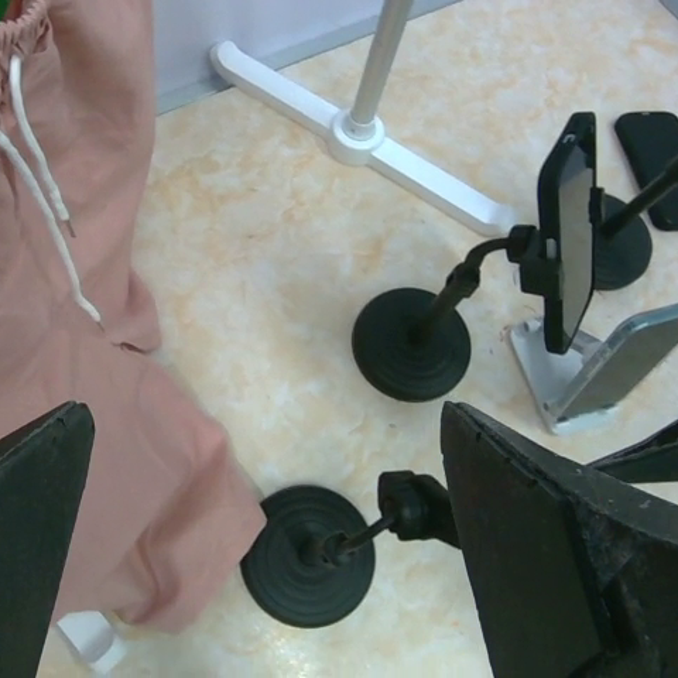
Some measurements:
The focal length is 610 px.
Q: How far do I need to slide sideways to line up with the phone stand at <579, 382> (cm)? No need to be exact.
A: right by 26
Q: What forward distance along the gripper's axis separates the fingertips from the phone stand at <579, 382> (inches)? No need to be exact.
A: 8
